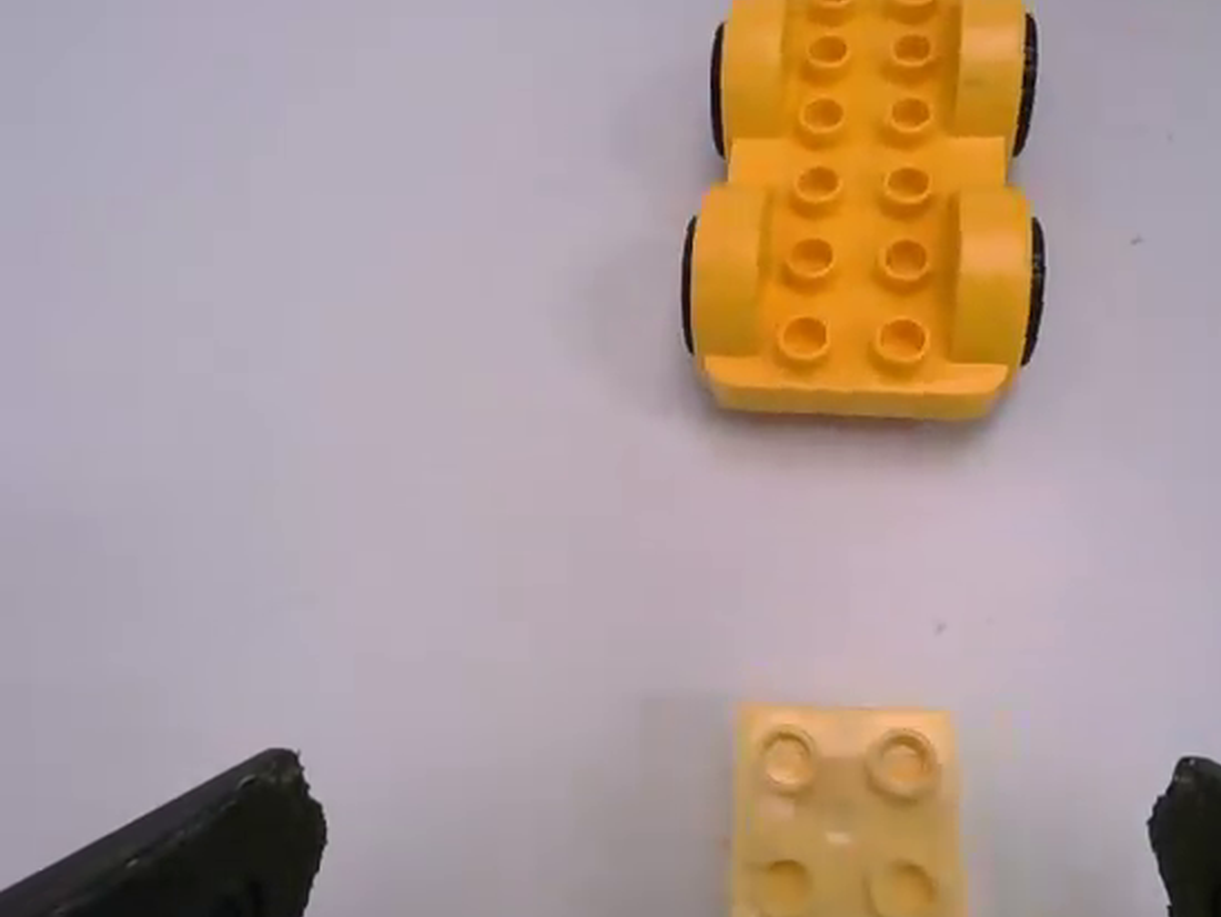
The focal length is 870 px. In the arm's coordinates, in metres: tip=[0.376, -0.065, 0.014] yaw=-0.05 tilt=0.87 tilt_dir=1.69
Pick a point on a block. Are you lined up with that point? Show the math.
Block: at (846, 855)
Going straight down, the gripper lands at: (773, 813)
Gap right in the picture ≈ 0.010 m
Gap up in the picture ≈ -0.005 m
Picture right, in the arm's axes = (cos(yaw), sin(yaw)) = (cos(-0.05), sin(-0.05)) = (0.999, -0.050)
Picture up, in the arm's axes = (-sin(yaw), cos(yaw)) = (0.050, 0.999)
Move = gap right * picture right + gap up * picture up = 0.010 * (0.999, -0.050) + (-0.005) * (0.050, 0.999) = (0.010, -0.005) m
Target = tip + move = (0.376, -0.065) + (0.010, -0.005) = (0.386, -0.070) m
Distance to move = sqrt(0.010^2 + (-0.005)^2) = 0.011 m
Lined up (within 0.02 m)? 0.011 < 0.02, so yes
